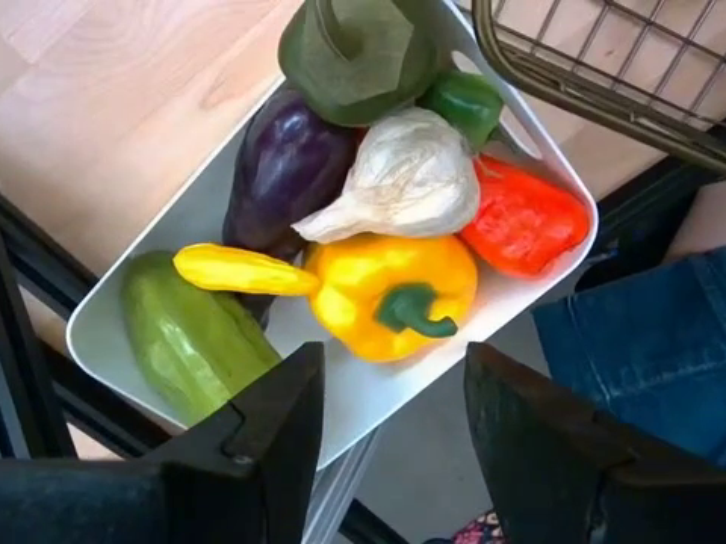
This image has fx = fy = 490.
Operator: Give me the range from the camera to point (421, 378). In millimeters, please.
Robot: 234 millimeters.
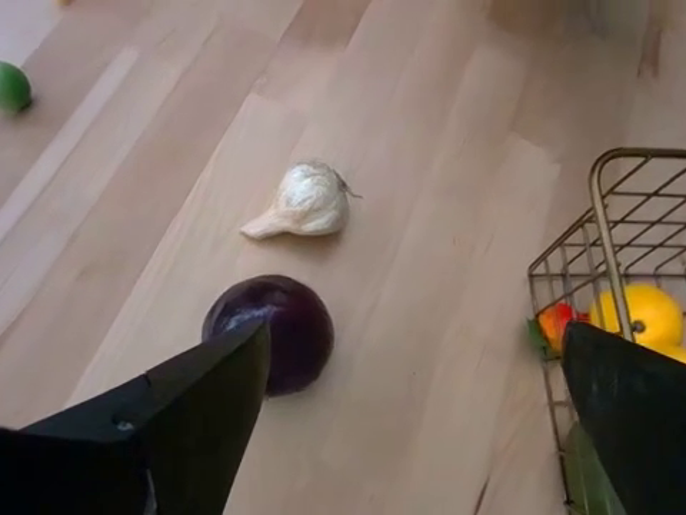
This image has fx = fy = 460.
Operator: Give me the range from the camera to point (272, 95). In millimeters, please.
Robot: 336 millimeters.
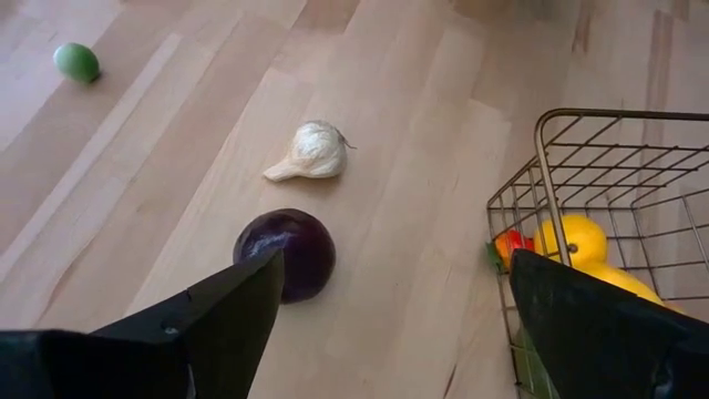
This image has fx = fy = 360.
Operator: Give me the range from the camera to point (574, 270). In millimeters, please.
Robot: 90 millimeters.
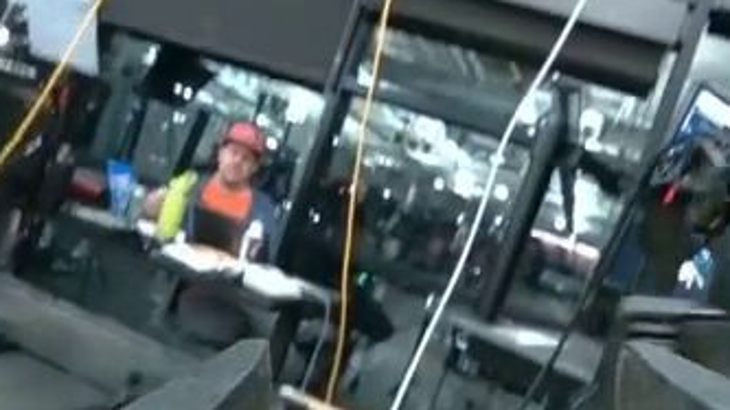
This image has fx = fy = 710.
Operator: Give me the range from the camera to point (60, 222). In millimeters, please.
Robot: 2612 millimeters.
